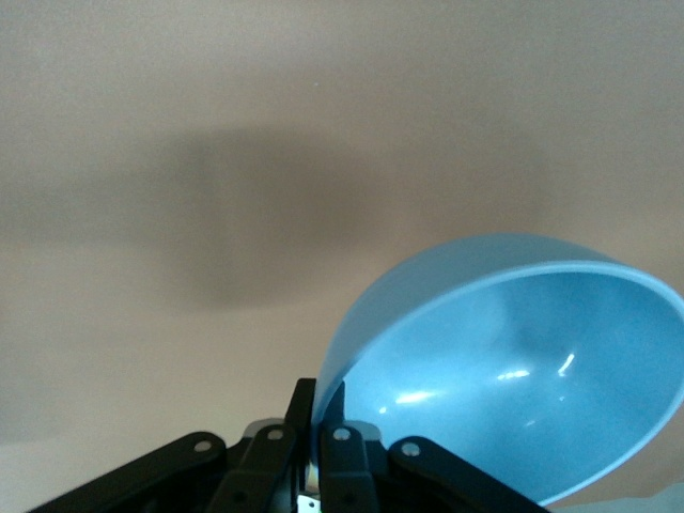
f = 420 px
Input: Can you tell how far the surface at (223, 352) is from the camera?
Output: 34.9 centimetres.
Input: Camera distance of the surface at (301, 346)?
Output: 35.6 centimetres.
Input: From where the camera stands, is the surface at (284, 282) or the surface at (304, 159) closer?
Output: The surface at (304, 159).
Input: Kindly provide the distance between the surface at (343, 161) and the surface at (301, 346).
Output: 17.5 centimetres.
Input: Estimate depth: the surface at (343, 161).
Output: 24.9 centimetres.
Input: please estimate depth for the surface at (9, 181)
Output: 23.1 centimetres.
